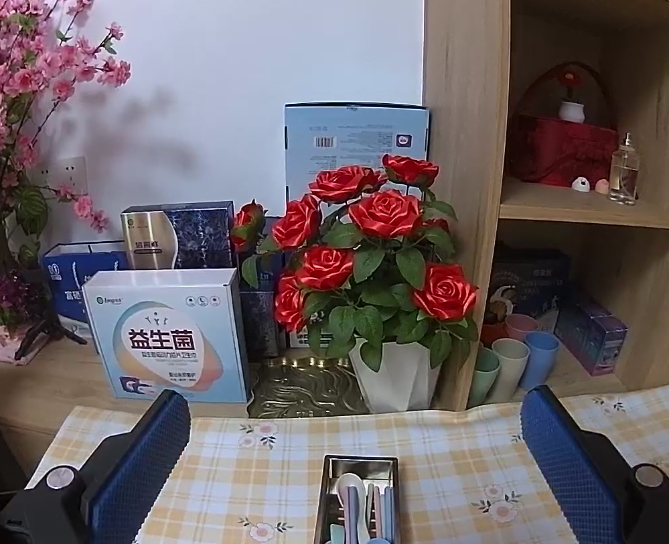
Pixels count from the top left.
I want to know how far the white spoon located at (345, 483) is from the camera. Report lengths in cm. Answer: 48.5 cm.
In this picture, how far from the camera is the surface at (288, 116) (cm)? Answer: 71.9 cm.
Between the surface at (449, 521) and the surface at (120, 283), what's closest to the camera? Answer: The surface at (449, 521).
I need to know if the surface at (519, 67) is closer than 100 cm to the camera. Answer: Yep.
I'm trying to figure out how much farther back the surface at (76, 281) is than the surface at (499, 525). Any idea (cm)? Answer: 39.3 cm.
Estimate the real-world distance between the surface at (288, 116) and the white spoon located at (345, 483). Report lengths in cm. Answer: 61.3 cm.
How far is the surface at (499, 525) away from the surface at (120, 283) (cm)? Answer: 66.9 cm.
Camera-to-surface at (310, 532) range (cm)? Answer: 43.3 cm.
